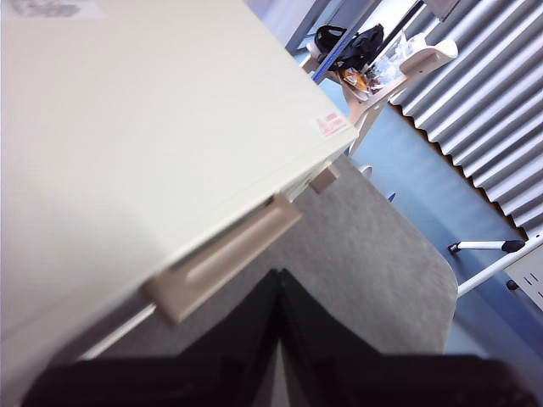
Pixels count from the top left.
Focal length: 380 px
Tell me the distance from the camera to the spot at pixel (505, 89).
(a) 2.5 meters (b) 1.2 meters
(a)
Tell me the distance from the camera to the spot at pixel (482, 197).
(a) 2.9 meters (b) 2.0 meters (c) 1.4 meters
(a)
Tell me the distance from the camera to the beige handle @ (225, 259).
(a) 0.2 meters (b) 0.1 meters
(a)
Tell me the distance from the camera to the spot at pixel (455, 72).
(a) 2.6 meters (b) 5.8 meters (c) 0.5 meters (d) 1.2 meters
(a)
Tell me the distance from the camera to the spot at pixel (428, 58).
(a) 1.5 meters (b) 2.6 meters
(a)
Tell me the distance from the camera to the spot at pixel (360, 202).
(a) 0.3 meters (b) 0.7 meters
(b)
